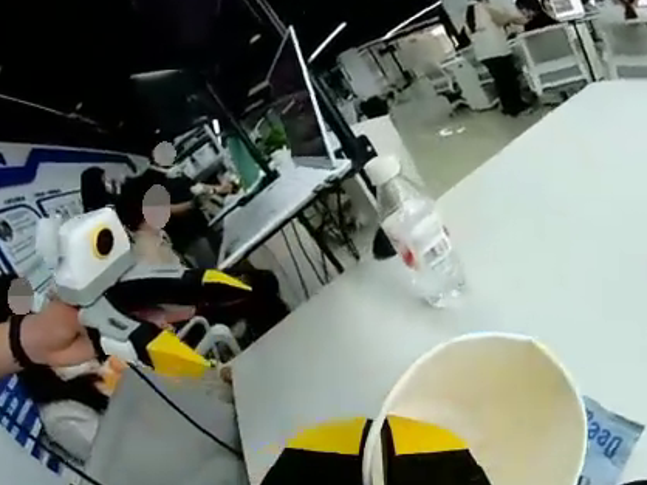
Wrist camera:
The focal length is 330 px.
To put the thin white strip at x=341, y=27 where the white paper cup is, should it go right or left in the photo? Right.
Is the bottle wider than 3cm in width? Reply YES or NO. YES.
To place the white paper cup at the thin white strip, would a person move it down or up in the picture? Up.
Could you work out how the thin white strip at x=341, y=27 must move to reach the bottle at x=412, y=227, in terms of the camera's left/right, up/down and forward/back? 49.5cm to the right, 375.5cm down, 401.0cm back.
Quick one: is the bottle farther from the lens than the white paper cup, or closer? Farther.
